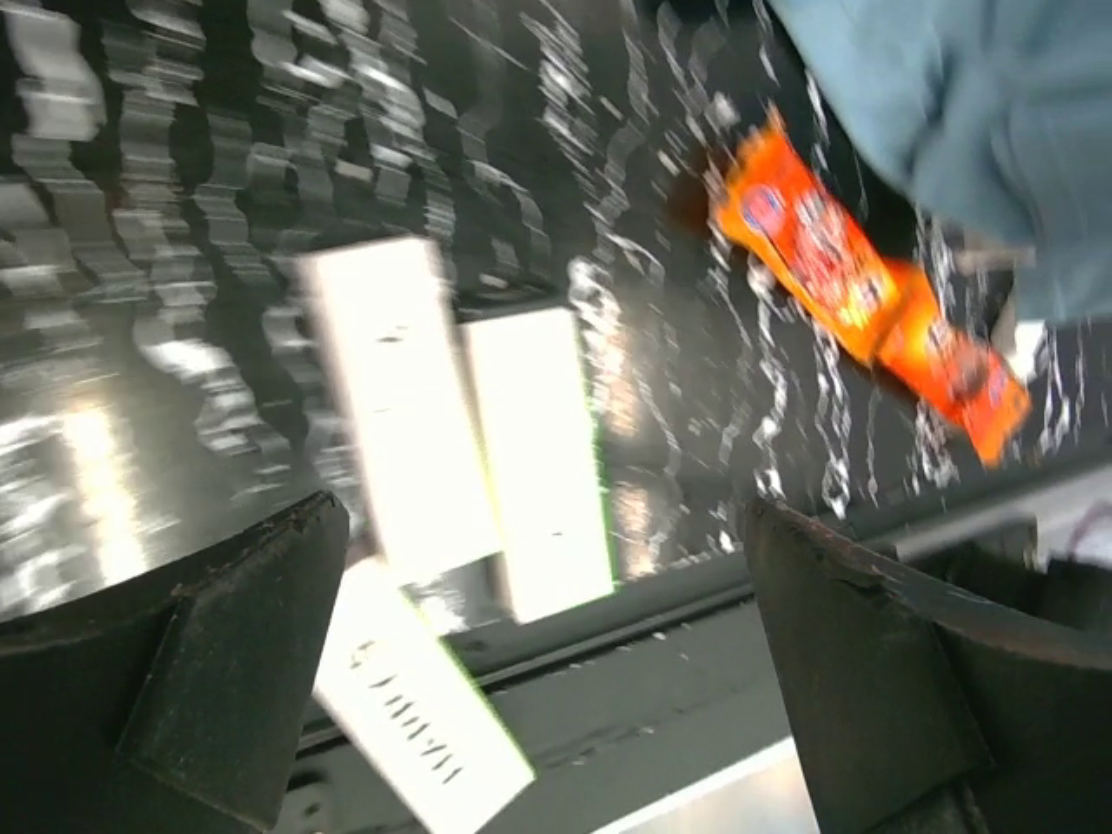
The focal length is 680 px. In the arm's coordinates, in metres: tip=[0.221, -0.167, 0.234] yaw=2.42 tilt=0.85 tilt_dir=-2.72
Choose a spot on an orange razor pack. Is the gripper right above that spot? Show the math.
Orange razor pack: pixel (878, 304)
Where the gripper would land: (379, 420)
Offset right in the image ≈ 0.340 m
Offset up in the image ≈ 0.068 m
Image right, in the arm's axes = (cos(yaw), sin(yaw)) = (cos(2.42), sin(2.42)) = (-0.751, 0.661)
Image up, in the arm's axes = (-sin(yaw), cos(yaw)) = (-0.661, -0.751)
Move = offset right × image right + offset up × image up = 0.340 × (-0.751, 0.661) + 0.068 × (-0.661, -0.751) = (-0.300, 0.174) m
Goal = tip + move = (0.221, -0.167) + (-0.300, 0.174) = (-0.079, 0.007) m
Distance to move = √((-0.300)² + 0.174²) = 0.347 m
Lined up (within 0.02 m)? 0.347 ≥ 0.02, so no
